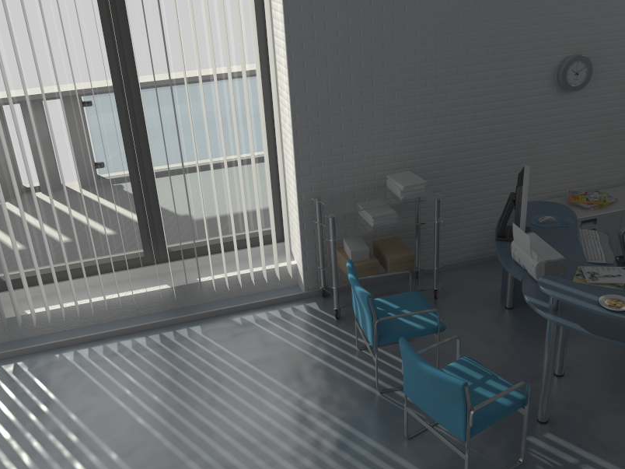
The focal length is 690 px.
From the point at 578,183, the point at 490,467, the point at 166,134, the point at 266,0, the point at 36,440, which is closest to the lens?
the point at 490,467

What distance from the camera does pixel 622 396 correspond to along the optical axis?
411 cm

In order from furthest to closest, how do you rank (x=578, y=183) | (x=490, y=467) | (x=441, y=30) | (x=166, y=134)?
1. (x=578, y=183)
2. (x=166, y=134)
3. (x=441, y=30)
4. (x=490, y=467)

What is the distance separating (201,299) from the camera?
17.8 ft

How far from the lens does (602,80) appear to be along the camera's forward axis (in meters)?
5.46

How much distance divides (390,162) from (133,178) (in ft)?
6.38

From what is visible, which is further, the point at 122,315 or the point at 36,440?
the point at 122,315

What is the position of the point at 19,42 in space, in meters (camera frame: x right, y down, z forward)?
(-1.98, -1.30, 4.72)

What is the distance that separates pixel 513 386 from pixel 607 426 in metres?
0.90

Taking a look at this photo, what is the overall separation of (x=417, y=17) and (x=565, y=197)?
6.66 feet

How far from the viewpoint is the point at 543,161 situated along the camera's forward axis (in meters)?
5.60

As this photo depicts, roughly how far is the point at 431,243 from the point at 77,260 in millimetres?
2814

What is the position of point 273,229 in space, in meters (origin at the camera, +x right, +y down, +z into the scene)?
(-0.30, -0.04, 5.26)

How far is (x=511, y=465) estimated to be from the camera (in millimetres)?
3647

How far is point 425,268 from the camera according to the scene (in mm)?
5124

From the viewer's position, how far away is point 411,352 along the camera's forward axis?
3472 millimetres

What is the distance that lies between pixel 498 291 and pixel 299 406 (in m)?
1.99

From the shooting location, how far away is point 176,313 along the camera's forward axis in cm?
534

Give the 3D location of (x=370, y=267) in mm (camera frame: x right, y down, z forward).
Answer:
(421, 237, 4989)

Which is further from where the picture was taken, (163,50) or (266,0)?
(163,50)

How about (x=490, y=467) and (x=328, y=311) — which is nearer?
(x=490, y=467)

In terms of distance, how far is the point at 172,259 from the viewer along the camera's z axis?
18.3 feet

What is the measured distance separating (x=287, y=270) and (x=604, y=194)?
2655mm
